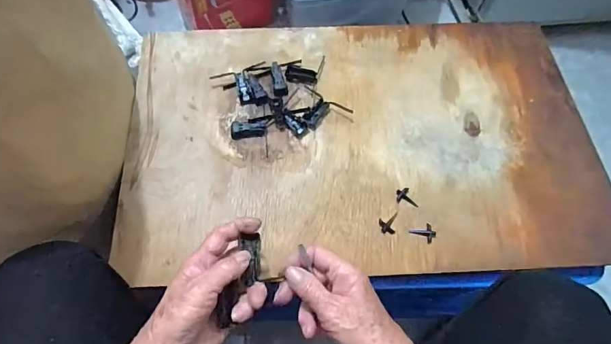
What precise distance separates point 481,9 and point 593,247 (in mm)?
714

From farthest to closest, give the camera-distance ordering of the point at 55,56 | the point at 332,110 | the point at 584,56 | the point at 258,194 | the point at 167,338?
the point at 584,56 → the point at 332,110 → the point at 258,194 → the point at 55,56 → the point at 167,338

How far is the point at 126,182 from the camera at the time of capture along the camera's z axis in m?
0.533

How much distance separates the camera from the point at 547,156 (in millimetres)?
582

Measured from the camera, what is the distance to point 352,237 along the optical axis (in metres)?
0.519

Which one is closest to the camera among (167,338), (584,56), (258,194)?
(167,338)

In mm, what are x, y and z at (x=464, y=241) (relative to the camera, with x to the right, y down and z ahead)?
(193, 85, 523)

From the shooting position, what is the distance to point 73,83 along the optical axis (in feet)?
1.343

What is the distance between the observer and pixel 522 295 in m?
0.420

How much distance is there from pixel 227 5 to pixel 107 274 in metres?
0.683

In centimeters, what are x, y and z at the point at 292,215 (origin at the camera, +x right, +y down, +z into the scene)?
(-1.7, 5.5, 52.7)

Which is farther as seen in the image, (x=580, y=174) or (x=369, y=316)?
(x=580, y=174)

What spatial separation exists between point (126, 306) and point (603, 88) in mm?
1224

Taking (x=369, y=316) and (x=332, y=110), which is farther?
(x=332, y=110)

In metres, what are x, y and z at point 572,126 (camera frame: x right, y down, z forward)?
(0.377, -0.065, 0.606)

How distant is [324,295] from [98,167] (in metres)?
0.309

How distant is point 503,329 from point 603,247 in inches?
8.59

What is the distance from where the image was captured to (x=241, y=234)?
40.4 centimetres

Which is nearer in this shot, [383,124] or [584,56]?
[383,124]

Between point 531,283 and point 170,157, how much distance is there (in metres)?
0.437

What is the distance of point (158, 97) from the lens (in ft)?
1.938

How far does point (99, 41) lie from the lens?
486mm

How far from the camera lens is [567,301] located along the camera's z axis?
15.59 inches
